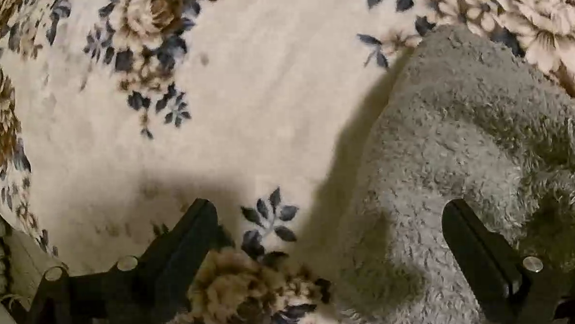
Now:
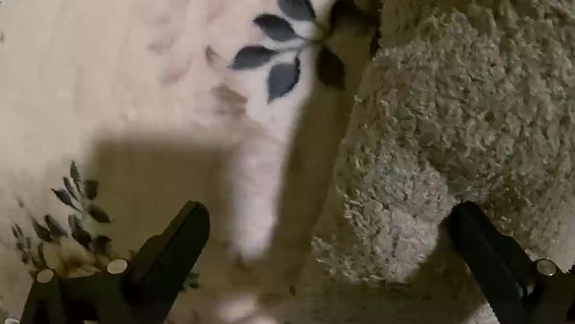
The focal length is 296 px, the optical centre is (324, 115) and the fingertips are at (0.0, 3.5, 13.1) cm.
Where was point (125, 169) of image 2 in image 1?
[329, 205]
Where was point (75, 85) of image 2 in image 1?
[299, 129]
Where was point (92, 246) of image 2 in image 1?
[261, 259]
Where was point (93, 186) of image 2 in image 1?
[292, 211]
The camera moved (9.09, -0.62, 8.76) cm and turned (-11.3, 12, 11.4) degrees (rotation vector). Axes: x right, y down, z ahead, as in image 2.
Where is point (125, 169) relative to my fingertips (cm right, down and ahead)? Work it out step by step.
In image 1: (329, 205)
Lens distortion: too large to triangulate
Depth ≈ 14.7 cm
Right of the camera ≈ -12.0 cm
Down from the camera ≈ 3.2 cm
Offset = (right, down, depth) - fingertips = (-12.0, 3.2, 14.7) - (0.0, 3.5, 13.1) = (-12.0, -0.3, 1.6) cm
Would the fingertips close on that exact spot? no
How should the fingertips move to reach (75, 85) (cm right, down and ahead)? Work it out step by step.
In image 1: (299, 129)
Lens distortion: too large to triangulate
Depth ≈ 13.9 cm
Right of the camera ≈ -16.1 cm
Down from the camera ≈ -1.9 cm
Offset = (right, down, depth) - fingertips = (-16.1, -1.9, 13.9) - (0.0, 3.5, 13.1) = (-16.1, -5.4, 0.8) cm
Would the fingertips close on that exact spot? no
